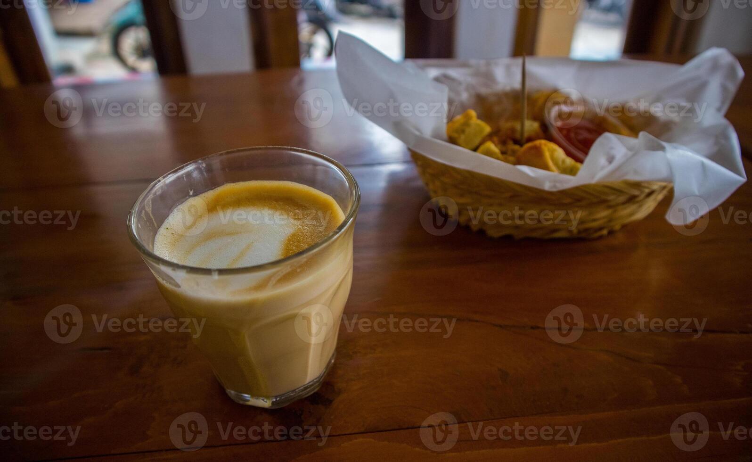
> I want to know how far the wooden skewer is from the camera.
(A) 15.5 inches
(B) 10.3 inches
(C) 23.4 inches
A
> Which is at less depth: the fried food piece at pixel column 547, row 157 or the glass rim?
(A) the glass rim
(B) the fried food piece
A
